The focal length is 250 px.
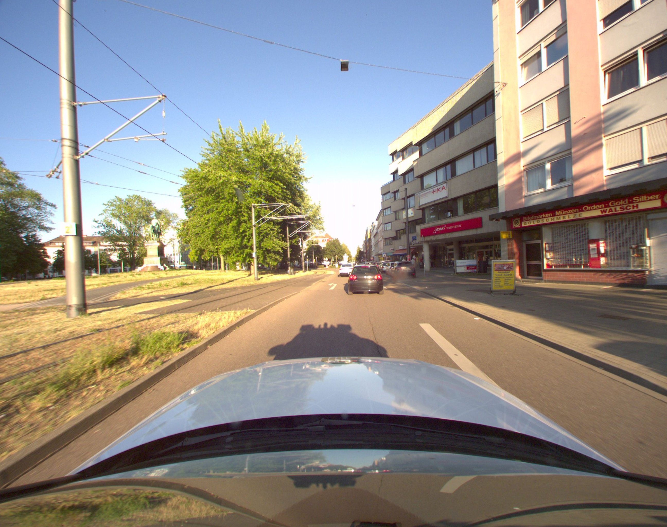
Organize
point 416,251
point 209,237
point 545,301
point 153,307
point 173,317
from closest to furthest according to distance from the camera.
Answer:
1. point 173,317
2. point 545,301
3. point 153,307
4. point 209,237
5. point 416,251

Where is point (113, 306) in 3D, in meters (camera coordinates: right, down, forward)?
(-9.45, 1.86, 10.51)

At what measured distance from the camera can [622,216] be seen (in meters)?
10.2

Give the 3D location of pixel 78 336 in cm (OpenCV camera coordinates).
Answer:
(-601, 170, 579)

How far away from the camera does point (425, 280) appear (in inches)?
747

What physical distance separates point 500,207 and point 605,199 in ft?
15.9

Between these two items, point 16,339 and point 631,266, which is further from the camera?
point 631,266

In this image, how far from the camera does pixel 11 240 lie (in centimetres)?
4034

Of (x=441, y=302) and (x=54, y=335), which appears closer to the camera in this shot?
(x=54, y=335)

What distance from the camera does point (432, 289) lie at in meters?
13.5

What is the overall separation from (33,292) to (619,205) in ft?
114

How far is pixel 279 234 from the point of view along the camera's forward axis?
3132 centimetres

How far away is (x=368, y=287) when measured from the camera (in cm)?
1139

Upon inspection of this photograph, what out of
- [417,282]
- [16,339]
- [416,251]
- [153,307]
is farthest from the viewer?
[416,251]

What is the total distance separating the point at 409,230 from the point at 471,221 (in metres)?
17.4

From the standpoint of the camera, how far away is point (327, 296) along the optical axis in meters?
12.1

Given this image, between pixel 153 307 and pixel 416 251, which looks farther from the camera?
pixel 416 251

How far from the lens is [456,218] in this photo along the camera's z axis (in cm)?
2482

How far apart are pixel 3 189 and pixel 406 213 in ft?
210

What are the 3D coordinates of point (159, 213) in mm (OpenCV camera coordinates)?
(-53956, -14561, 75268)

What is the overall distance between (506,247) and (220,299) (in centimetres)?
1583

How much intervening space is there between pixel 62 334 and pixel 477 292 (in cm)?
1375

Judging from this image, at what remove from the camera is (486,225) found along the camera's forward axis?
21.9 m
